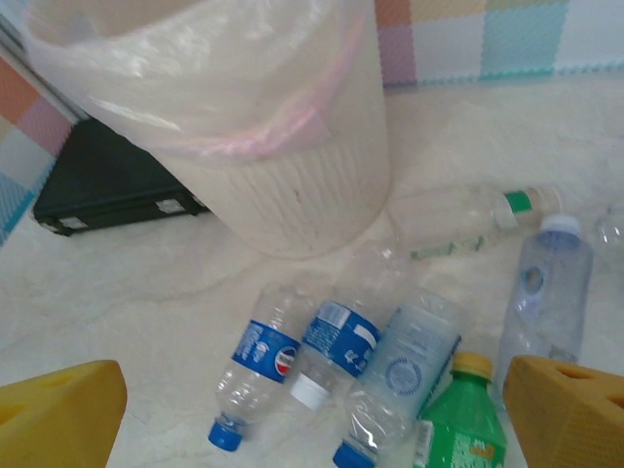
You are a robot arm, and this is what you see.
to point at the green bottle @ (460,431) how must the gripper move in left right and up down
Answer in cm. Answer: I'd say 10.6cm right and 17.1cm down.
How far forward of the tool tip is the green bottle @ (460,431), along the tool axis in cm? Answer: I'd say 11.3cm.
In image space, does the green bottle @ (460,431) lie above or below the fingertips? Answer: In the image, the green bottle @ (460,431) is below the fingertips.
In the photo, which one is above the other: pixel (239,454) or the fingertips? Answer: In the photo, the fingertips are above pixel (239,454).
